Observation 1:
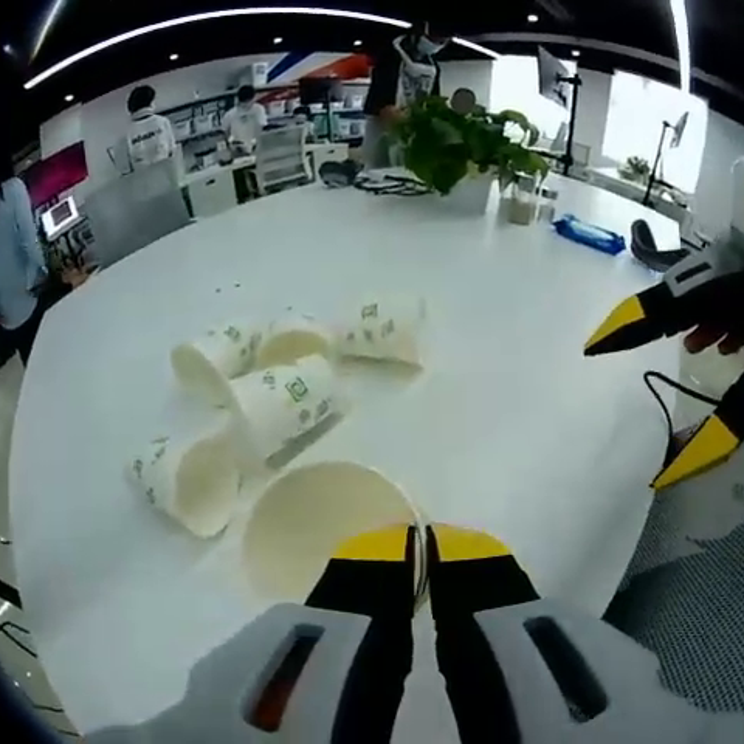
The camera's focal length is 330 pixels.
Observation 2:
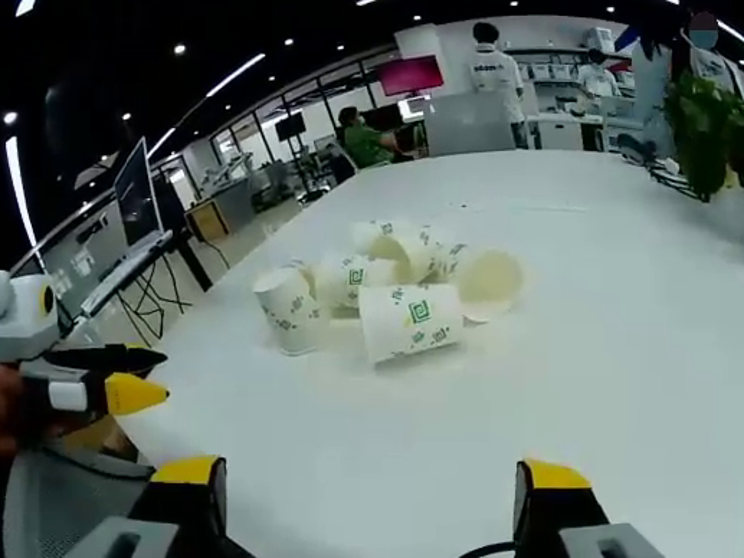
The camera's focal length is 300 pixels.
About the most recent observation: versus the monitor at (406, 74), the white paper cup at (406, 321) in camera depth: closer
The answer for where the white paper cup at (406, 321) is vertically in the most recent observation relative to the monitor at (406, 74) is down.
